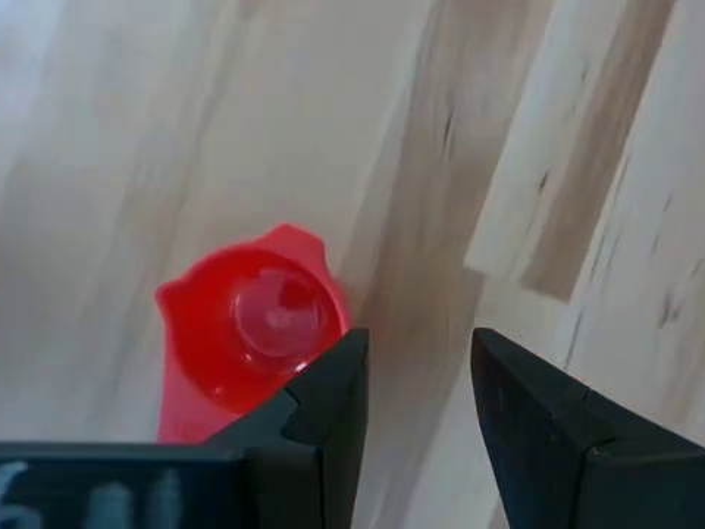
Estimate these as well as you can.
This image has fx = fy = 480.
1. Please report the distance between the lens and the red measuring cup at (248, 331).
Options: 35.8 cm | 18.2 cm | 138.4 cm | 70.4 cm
18.2 cm
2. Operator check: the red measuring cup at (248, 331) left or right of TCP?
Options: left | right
left
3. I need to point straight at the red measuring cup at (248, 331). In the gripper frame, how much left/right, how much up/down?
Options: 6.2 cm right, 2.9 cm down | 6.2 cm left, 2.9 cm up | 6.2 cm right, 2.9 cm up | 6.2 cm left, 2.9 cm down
6.2 cm left, 2.9 cm down
